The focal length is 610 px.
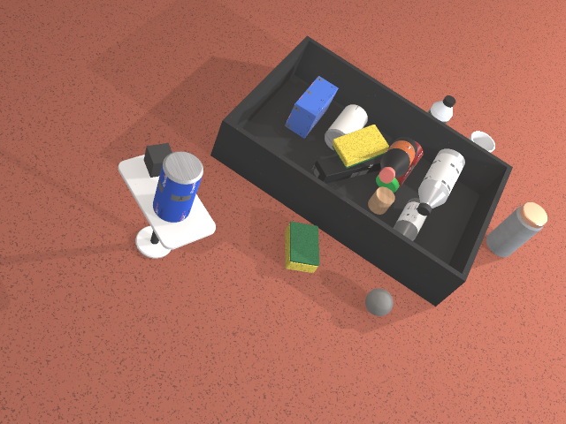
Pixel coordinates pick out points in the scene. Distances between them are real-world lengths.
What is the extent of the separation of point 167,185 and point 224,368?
36.3cm

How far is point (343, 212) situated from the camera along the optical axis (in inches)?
50.43

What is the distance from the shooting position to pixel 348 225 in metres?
1.299

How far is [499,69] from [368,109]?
61.4 centimetres

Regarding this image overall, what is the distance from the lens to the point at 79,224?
1.173m

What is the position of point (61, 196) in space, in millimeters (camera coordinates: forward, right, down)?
(1195, -440, -31)

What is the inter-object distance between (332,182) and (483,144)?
43.3cm

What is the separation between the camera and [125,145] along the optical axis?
131.4 cm

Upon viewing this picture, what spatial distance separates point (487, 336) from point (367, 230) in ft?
1.172

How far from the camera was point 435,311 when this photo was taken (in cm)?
132.5

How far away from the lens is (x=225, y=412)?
1061 millimetres

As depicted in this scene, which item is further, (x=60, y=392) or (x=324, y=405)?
(x=324, y=405)

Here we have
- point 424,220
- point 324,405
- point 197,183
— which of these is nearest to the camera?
point 197,183

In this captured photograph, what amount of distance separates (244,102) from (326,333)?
0.523m

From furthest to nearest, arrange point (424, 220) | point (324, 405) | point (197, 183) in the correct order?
point (424, 220) → point (324, 405) → point (197, 183)

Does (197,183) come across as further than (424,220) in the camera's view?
No

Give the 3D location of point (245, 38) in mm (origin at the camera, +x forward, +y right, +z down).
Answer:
(1636, -101, -468)

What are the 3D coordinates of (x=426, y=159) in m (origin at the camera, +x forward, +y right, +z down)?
(1.581, 0.371, -0.136)

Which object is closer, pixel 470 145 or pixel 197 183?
pixel 197 183

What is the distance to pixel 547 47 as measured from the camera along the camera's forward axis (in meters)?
2.097

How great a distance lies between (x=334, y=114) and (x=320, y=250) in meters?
0.423

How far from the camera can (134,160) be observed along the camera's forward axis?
1.096m

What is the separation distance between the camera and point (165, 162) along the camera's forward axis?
3.152ft
